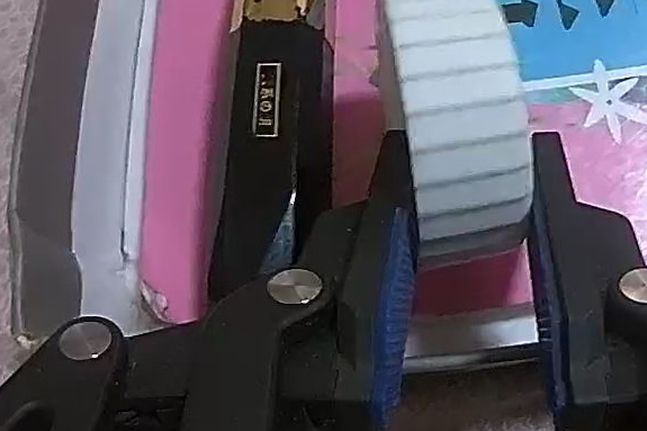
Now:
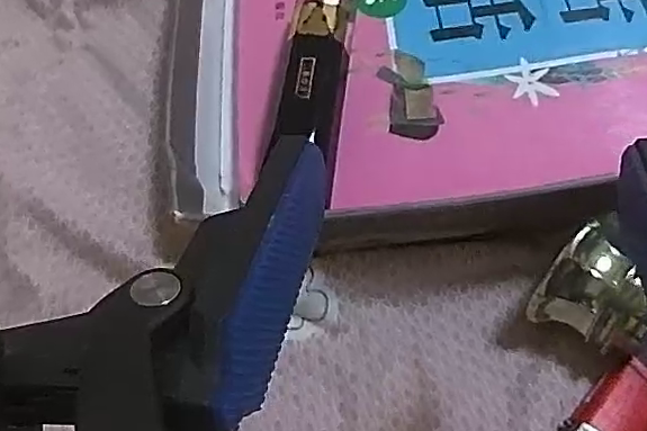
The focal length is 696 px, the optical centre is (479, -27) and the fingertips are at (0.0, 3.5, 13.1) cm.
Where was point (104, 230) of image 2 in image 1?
out of view
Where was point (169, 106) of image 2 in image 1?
[23, 129]
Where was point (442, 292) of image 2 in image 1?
out of view
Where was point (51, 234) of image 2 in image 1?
out of view
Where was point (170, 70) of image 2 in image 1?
[33, 64]
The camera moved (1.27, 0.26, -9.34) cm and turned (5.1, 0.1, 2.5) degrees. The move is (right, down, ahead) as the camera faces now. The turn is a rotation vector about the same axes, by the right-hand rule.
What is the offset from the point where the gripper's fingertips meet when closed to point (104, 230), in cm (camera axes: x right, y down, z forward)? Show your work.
In image 1: out of view, so can't triangulate
Depth ≈ 18.2 cm
Right of the camera ≈ -11.6 cm
Down from the camera ≈ 7.9 cm
From the fingertips = (right, down, depth) - fingertips = (-11.6, 7.9, 18.2) - (0.0, 3.5, 13.1) = (-11.6, 4.4, 5.1) cm
Would closing now pinch that exact spot? no
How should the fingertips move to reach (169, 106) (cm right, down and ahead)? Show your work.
In image 1: (23, 129)
Lens distortion: too large to triangulate
Depth ≈ 19.3 cm
Right of the camera ≈ -9.4 cm
Down from the camera ≈ 4.0 cm
From the fingertips = (right, down, depth) - fingertips = (-9.4, 4.0, 19.3) - (0.0, 3.5, 13.1) = (-9.4, 0.5, 6.2) cm
Would closing now pinch that exact spot? no
